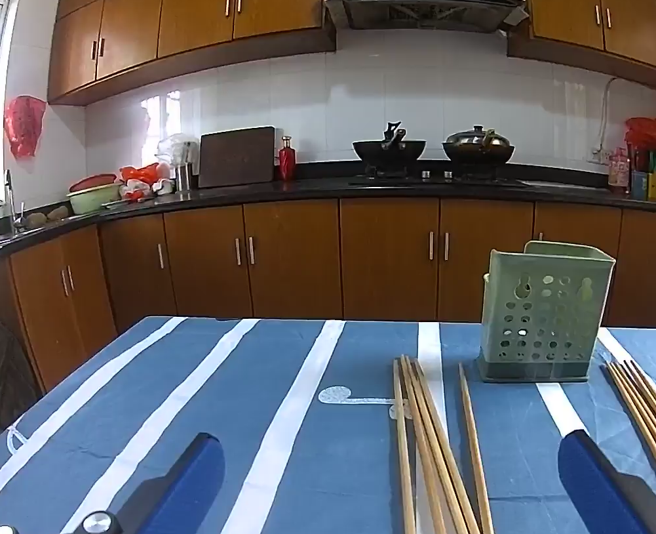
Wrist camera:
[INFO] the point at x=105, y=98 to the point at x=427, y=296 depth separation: 2 ft
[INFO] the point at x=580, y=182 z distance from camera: 6 ft
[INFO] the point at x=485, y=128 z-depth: 6 ft
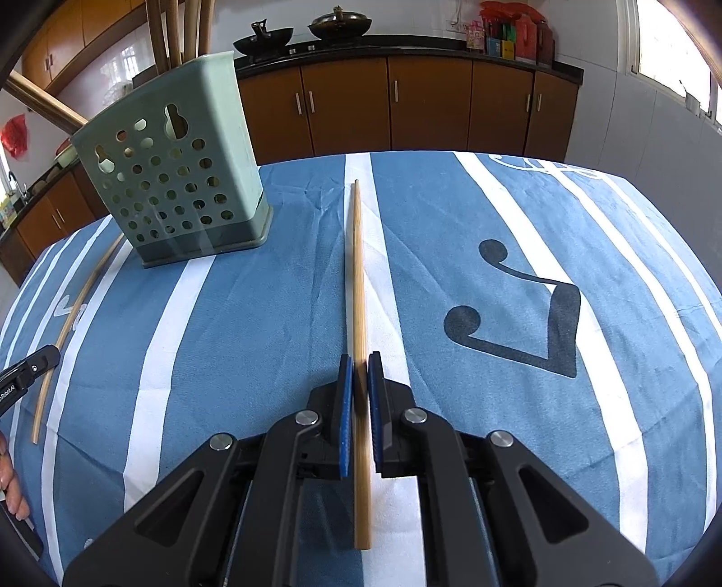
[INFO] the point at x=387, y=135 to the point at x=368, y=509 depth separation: 4 ft
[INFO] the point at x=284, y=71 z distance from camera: 3 ft
